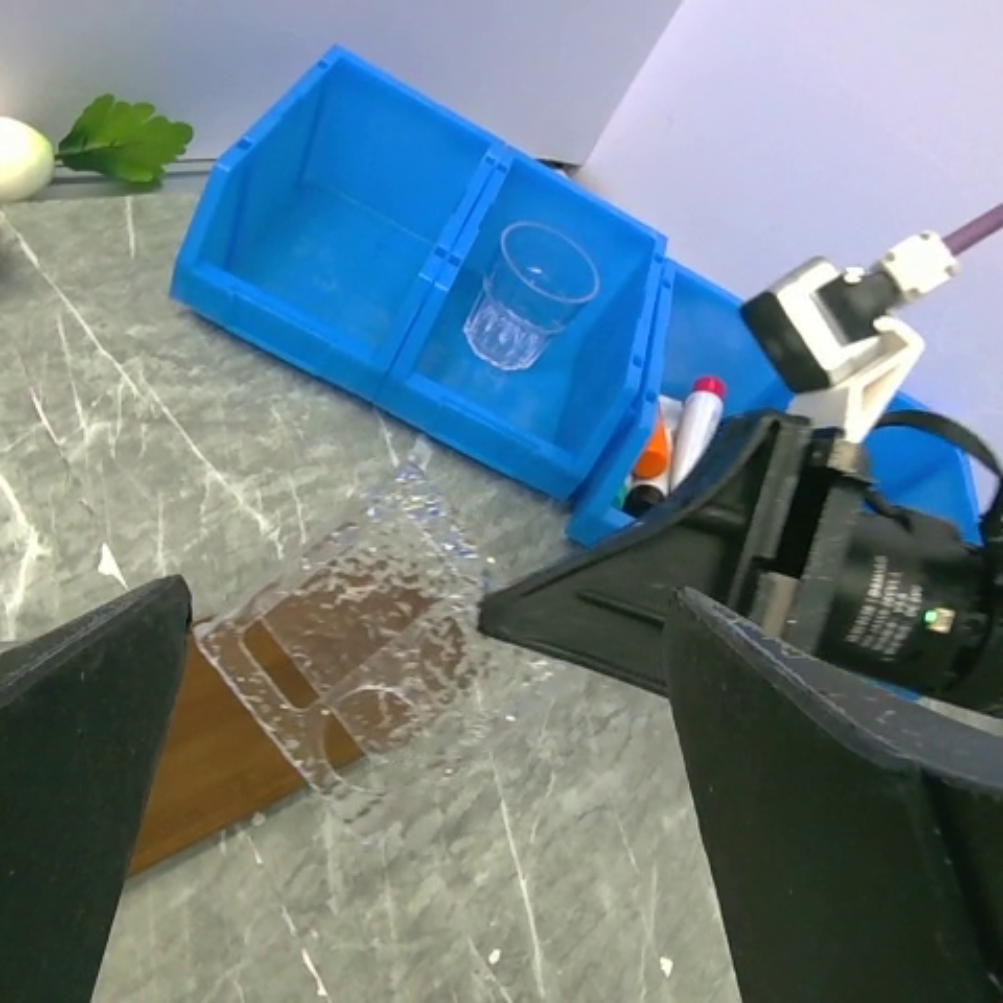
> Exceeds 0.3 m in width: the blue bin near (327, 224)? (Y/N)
N
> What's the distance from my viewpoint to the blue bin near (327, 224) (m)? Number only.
0.678
